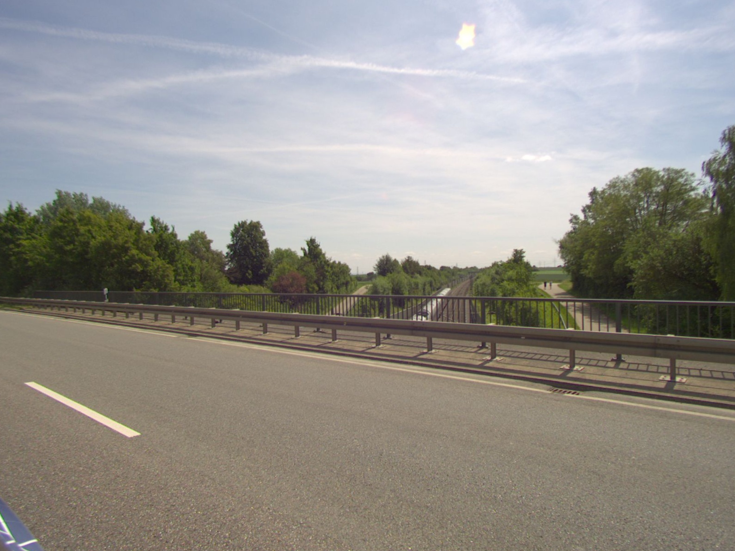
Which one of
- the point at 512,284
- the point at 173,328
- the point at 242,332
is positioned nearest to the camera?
the point at 242,332

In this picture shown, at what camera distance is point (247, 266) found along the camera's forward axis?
71789 mm

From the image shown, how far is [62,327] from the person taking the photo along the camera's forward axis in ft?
54.8

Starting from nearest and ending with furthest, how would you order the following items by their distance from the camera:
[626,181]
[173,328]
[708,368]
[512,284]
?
[708,368]
[173,328]
[626,181]
[512,284]

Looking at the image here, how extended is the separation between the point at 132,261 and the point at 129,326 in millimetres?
15188

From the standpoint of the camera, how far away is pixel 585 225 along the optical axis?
7045 centimetres

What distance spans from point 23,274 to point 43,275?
5591mm

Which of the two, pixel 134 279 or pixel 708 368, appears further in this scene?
pixel 134 279

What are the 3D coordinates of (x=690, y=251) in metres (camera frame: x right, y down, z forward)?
(24.85, -1.75, 36.12)

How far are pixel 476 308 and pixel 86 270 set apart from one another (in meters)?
30.3

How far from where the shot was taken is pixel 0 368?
800 cm

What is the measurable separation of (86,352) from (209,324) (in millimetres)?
5534

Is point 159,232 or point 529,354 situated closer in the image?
point 529,354

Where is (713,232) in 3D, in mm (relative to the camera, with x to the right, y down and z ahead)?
(22770, -2738, 30934)

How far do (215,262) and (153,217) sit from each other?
2398 centimetres

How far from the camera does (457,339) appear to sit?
8.26m

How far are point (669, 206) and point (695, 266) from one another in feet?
69.2

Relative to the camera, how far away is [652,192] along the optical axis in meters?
52.8

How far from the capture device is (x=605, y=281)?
202 feet

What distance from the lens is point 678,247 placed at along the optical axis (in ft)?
122

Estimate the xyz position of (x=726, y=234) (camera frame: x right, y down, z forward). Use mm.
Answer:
(22835, -2581, 29978)

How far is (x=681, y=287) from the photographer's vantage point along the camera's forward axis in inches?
1381

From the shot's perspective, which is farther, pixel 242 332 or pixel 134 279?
pixel 134 279
